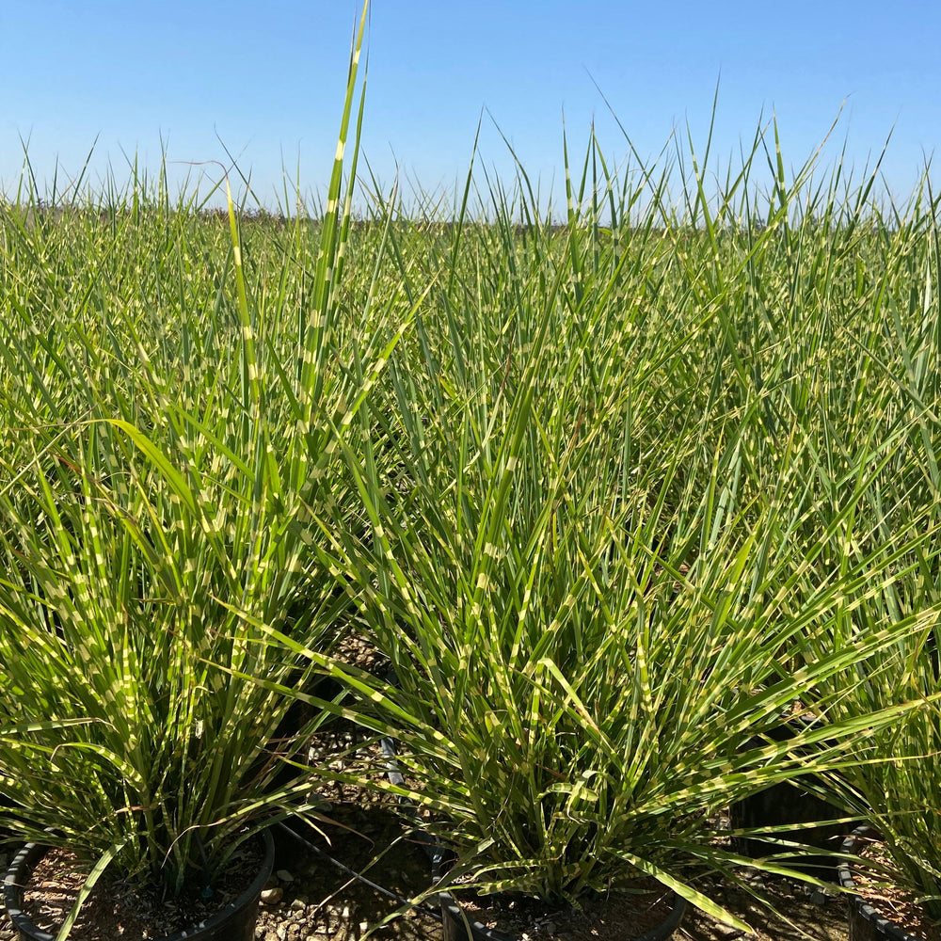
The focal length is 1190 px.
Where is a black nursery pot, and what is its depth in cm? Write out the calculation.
Pixel: (789, 813)
Edges: (758, 740), (817, 877)
Size in the image = √((817 - 758)² + (877 - 740)²) = 149 px
Actual size ≈ 20.0 cm
Distance = focal length · actual size / size in the image = 1190 · 20.0 / 149 = 159.7 cm
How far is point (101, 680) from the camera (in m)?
1.212
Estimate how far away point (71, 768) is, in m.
1.257
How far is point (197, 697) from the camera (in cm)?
126.8
